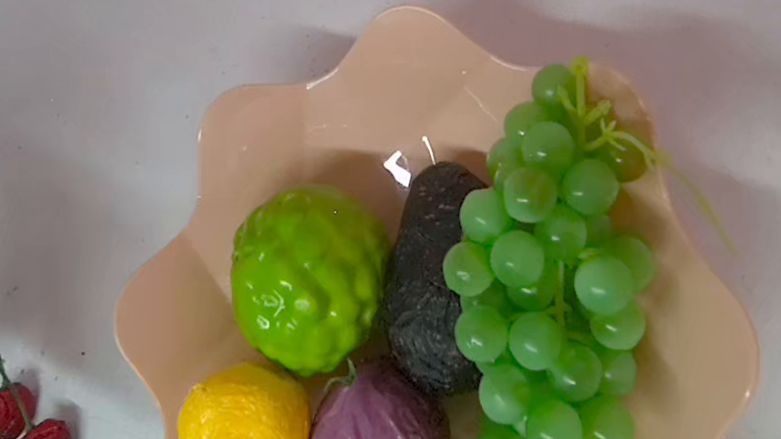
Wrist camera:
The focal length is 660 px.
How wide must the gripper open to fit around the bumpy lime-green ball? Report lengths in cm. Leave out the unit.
6.2
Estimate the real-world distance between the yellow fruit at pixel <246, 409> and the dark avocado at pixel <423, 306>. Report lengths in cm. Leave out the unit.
7.7
